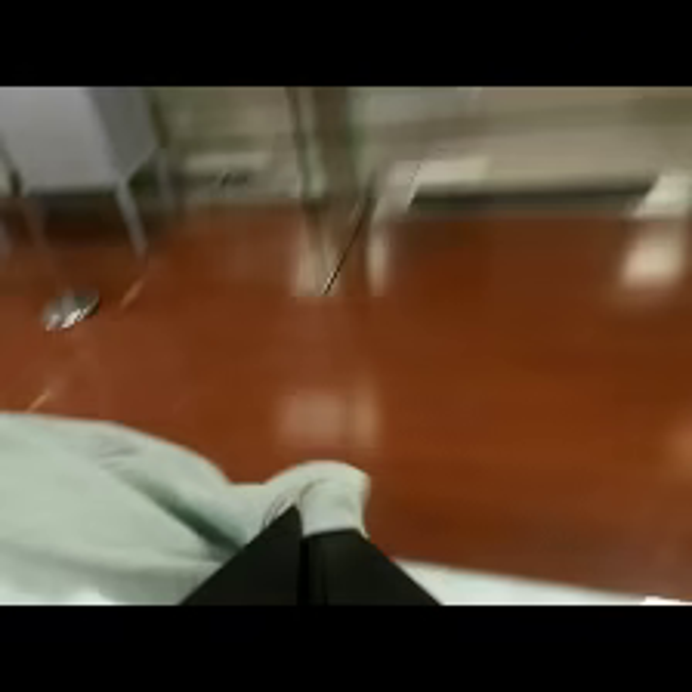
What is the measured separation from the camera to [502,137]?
99.2 centimetres

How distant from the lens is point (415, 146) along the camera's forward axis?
1.021m

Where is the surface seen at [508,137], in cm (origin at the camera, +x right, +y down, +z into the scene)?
(29.0, -34.6, 99.0)

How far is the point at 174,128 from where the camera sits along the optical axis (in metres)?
1.083

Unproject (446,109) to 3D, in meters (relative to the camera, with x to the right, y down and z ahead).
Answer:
(0.202, -0.381, 0.980)

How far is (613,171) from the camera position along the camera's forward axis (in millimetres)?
951

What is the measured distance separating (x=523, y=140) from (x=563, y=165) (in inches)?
2.56

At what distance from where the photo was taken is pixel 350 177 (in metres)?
1.054

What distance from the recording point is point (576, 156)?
3.210 ft

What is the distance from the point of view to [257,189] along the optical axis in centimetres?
112.0

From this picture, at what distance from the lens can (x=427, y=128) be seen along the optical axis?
100.1 centimetres

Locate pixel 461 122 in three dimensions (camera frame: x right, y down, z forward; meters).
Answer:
(0.225, -0.367, 0.989)

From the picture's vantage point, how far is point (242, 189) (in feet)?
3.685
